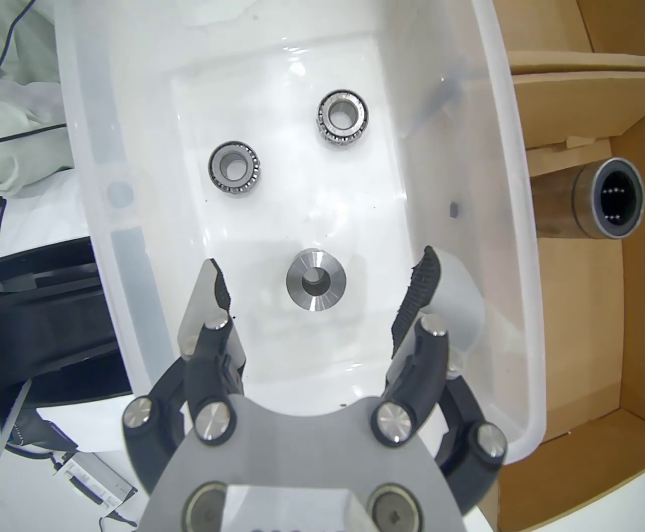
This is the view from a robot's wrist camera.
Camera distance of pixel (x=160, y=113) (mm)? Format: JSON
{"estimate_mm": 185}
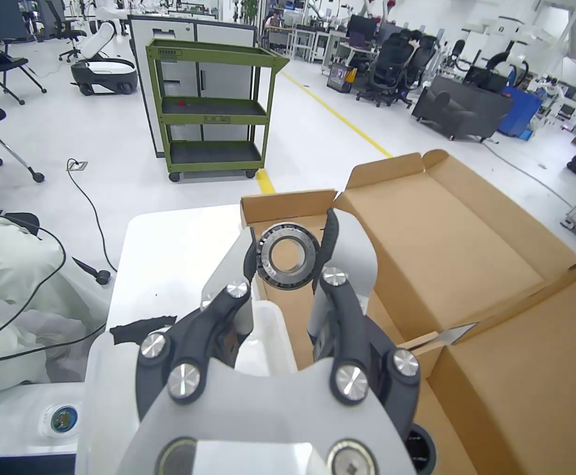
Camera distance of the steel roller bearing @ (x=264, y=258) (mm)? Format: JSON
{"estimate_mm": 116}
